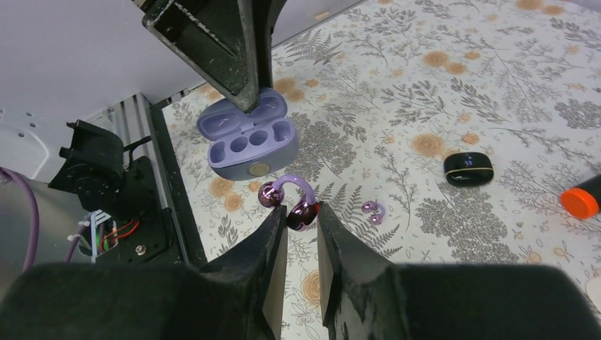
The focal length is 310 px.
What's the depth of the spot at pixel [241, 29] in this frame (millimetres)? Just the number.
192

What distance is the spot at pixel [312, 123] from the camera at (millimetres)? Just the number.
493

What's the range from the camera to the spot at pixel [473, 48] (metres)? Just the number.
0.500

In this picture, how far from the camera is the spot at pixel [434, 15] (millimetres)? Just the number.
572

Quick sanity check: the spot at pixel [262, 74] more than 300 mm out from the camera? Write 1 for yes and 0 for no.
0

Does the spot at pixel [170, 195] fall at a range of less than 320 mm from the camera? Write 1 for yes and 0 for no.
0

